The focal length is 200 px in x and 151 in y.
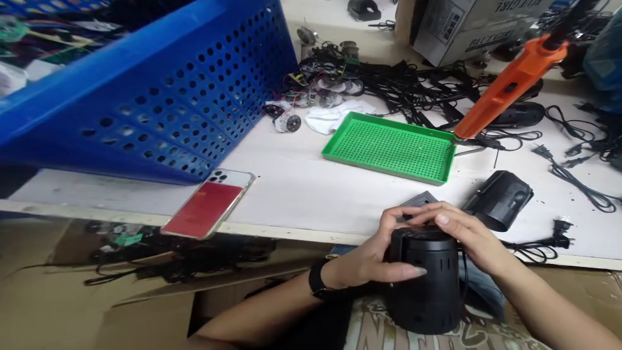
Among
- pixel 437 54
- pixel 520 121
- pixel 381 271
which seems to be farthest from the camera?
pixel 437 54

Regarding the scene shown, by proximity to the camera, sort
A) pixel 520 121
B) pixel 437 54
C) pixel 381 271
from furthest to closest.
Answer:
1. pixel 437 54
2. pixel 520 121
3. pixel 381 271

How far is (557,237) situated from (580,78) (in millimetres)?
629

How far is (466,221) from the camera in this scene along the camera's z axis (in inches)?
7.87

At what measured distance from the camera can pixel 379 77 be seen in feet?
1.55

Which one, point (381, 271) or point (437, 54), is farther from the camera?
point (437, 54)

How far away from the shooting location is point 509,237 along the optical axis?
258 mm

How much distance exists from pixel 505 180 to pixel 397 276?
260 millimetres

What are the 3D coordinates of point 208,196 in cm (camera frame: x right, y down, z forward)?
(-15.8, 4.7, 44.6)

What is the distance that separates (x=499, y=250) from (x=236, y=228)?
1.286 feet

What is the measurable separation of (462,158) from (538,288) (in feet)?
0.95

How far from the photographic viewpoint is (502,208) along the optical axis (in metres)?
0.23

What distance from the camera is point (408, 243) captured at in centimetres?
20.2

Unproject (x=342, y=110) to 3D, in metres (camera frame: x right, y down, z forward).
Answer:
(0.066, -0.189, 0.451)

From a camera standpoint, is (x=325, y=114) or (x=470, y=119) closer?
(x=470, y=119)

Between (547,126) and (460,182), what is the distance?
0.32 metres

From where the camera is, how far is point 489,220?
240 millimetres

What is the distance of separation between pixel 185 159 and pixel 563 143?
2.445ft

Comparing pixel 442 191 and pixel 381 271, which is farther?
pixel 442 191

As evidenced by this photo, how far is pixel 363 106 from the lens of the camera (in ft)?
1.45

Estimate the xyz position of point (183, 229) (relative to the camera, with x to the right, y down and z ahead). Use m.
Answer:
(-0.185, 0.114, 0.437)

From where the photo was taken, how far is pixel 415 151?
0.37 m

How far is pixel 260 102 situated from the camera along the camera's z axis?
18.51 inches
